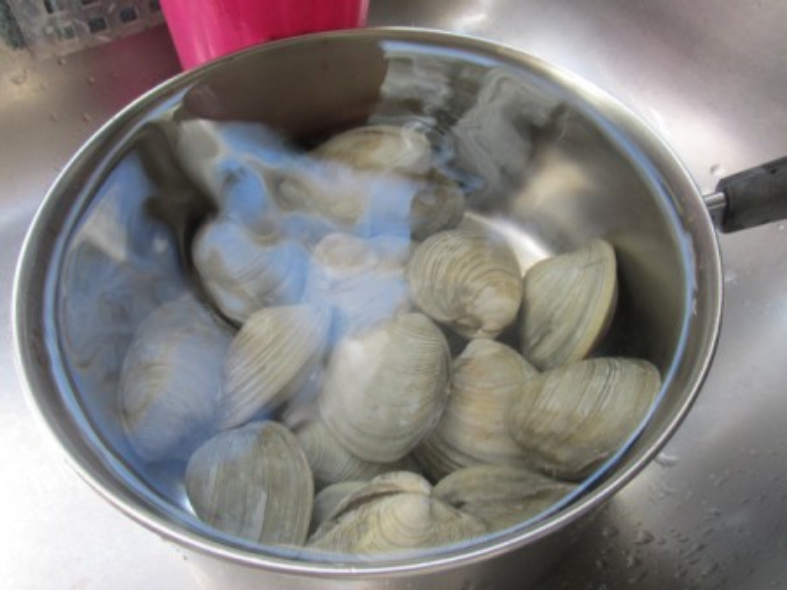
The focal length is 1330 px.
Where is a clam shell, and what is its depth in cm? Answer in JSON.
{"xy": [396, 526], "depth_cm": 37.9}
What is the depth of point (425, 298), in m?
0.452
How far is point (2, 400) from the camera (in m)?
0.501
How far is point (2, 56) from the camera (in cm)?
56.7
